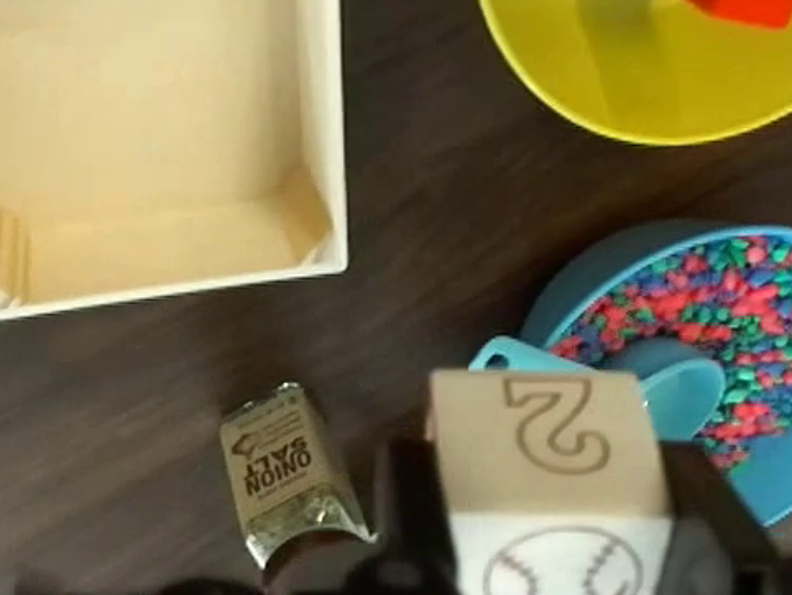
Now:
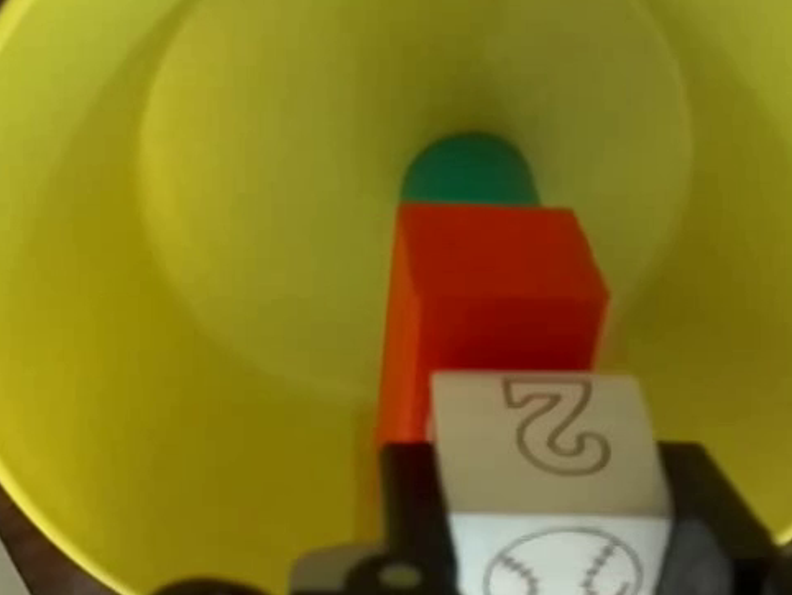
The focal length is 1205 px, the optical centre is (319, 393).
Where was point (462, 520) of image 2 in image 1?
moved
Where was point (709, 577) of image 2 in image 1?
on the gripper
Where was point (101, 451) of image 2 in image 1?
out of view
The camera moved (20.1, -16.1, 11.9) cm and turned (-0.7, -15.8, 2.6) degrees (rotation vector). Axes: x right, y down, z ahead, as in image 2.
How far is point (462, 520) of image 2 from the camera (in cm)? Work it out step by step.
In image 1: it moved, so can't triangulate
Depth by eye ≈ 15.1 cm
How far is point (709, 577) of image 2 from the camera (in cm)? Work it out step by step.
In image 1: it moves with the camera, so can't triangulate
Depth by eye ≈ 14.1 cm
